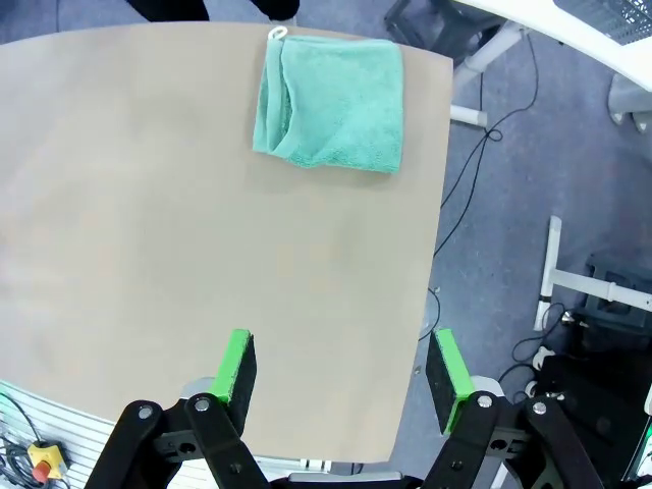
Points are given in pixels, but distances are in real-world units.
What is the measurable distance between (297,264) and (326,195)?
94mm

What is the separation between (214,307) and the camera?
0.459 m

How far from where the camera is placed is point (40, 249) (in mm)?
433

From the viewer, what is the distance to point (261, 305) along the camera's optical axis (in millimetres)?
463

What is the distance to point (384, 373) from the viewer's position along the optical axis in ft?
1.579

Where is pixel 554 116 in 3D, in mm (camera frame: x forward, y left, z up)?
(1401, -1052, 626)

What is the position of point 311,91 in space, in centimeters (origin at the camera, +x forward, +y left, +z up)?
(41.2, 2.0, 19.2)

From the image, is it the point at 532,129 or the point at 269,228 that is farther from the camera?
the point at 532,129

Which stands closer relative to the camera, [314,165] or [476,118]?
[314,165]

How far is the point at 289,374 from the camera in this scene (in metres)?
0.473

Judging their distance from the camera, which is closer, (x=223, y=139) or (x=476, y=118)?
(x=223, y=139)

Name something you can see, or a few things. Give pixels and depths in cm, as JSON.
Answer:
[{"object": "table", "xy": [224, 255], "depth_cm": 45.5}]

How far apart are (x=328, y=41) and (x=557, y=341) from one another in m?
1.668

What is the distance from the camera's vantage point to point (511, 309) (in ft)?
4.762

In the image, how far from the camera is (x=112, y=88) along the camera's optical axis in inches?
16.70

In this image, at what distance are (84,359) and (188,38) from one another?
49.0cm

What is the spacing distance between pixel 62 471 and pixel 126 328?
1.671ft

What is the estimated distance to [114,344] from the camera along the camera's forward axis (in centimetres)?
45.3
